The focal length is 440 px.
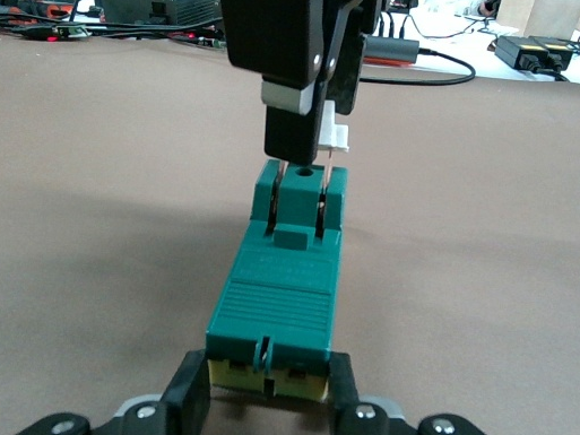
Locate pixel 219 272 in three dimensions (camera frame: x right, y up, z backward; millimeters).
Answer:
(-35, -28, -218)

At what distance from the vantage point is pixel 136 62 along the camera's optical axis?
54.1 cm

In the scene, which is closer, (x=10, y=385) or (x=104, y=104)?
(x=10, y=385)

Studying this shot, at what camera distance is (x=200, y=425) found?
14.5cm

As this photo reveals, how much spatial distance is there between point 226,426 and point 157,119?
0.303 m

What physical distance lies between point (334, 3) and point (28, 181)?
233 mm

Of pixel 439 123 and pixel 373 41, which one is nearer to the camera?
pixel 439 123

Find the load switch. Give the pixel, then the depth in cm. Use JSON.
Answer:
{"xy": [277, 294], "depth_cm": 16.2}

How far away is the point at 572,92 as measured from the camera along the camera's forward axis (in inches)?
20.76

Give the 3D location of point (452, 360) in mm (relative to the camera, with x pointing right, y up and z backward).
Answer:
(67, -59, -176)

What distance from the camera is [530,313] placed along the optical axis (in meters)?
0.201

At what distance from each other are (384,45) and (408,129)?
0.268 meters

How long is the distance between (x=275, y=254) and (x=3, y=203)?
18.4 centimetres

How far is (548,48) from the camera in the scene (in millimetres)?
647

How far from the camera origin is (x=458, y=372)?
171 mm

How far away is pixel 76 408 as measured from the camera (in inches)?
6.01

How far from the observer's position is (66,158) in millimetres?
317

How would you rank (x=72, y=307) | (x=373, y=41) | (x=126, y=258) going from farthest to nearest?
(x=373, y=41) > (x=126, y=258) > (x=72, y=307)
